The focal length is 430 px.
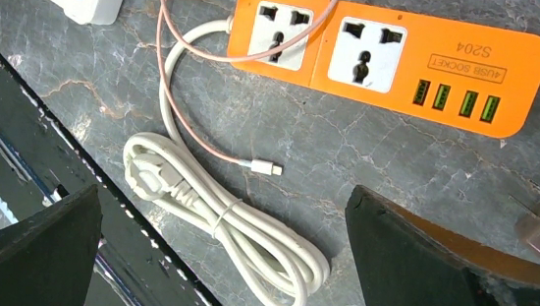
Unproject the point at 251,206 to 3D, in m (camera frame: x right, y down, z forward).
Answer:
(-0.014, 0.037, 0.302)

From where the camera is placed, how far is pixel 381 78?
0.225m

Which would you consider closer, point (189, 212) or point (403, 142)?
point (403, 142)

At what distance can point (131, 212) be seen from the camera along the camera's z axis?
0.349m

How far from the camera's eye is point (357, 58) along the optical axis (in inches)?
8.98

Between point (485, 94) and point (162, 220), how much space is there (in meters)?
0.241

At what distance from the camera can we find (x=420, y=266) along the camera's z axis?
9.6 cm

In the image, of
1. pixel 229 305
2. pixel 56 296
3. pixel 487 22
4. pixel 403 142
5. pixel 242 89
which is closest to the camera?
pixel 56 296

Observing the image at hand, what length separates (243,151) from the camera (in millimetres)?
298

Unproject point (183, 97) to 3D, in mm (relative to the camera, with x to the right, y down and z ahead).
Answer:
(-64, -41, 308)

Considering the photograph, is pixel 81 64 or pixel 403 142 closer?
pixel 403 142

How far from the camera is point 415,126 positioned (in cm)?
25.3

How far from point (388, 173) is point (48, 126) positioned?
29.2 centimetres

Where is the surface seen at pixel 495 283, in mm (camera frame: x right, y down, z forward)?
(36, 21, 72)

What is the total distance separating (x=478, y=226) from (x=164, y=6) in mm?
242

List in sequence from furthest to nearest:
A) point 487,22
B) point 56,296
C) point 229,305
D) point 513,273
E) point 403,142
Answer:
1. point 229,305
2. point 403,142
3. point 487,22
4. point 56,296
5. point 513,273

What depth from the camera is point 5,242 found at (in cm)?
8.8

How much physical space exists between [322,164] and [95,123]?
0.195 meters

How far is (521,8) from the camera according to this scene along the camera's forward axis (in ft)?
0.738

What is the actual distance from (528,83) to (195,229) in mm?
231

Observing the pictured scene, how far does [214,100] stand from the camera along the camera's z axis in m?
0.299

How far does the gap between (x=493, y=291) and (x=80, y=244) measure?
0.104 metres

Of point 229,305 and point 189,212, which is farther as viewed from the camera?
point 229,305
